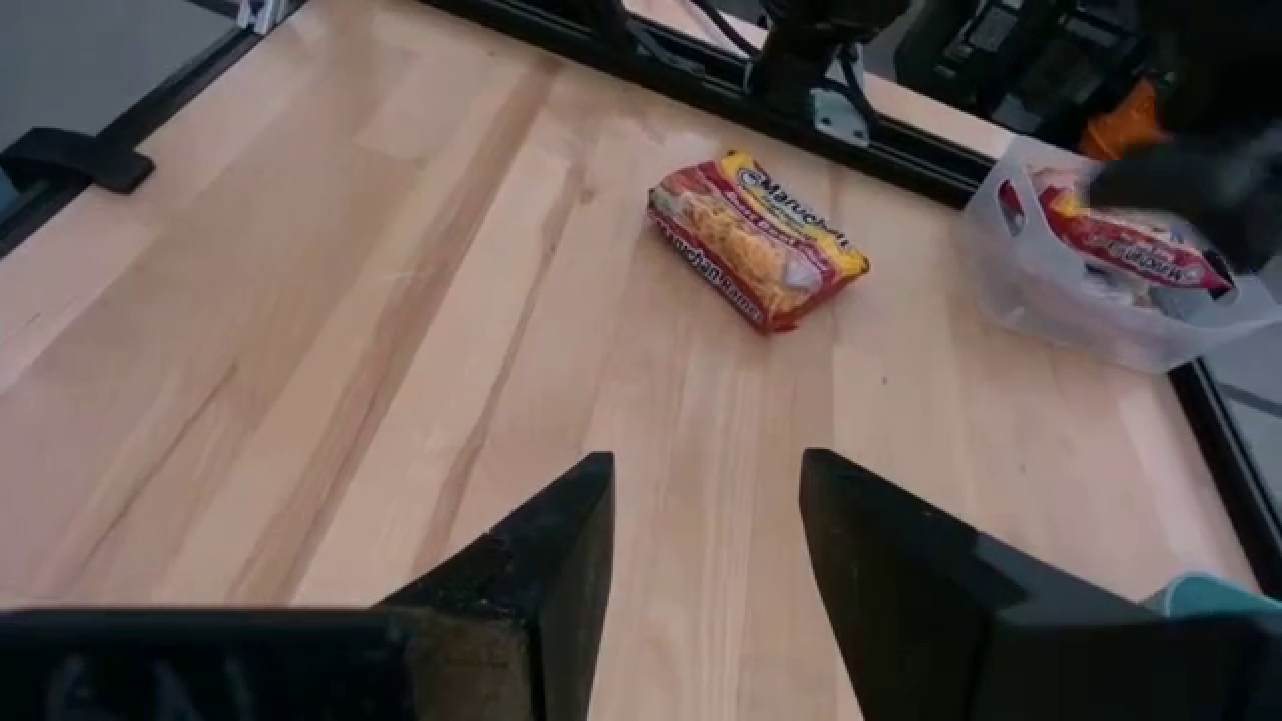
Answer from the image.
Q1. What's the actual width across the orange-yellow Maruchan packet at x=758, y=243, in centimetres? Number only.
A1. 12.5

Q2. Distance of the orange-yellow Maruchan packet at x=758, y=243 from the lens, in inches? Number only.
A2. 15.4

